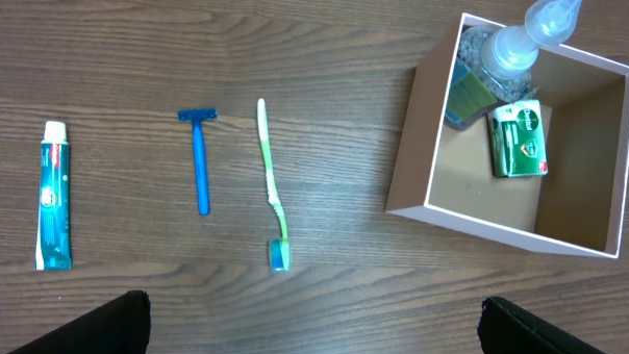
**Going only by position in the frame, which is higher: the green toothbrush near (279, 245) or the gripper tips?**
the green toothbrush near (279, 245)

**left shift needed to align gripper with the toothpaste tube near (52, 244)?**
yes

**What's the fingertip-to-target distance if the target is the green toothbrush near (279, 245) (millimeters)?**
approx. 262 mm

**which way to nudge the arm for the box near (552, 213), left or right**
right

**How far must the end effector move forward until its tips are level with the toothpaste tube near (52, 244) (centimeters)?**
approx. 19.9 cm

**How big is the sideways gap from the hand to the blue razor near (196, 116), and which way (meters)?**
left 0.130 m

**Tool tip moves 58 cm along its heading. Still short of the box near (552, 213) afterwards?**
no

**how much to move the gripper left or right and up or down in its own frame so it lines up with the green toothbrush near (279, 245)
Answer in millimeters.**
left 38 mm / down 136 mm

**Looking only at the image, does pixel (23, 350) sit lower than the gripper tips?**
yes

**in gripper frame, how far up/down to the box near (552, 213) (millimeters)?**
down 121 mm

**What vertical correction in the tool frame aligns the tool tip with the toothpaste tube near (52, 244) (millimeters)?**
down 121 mm

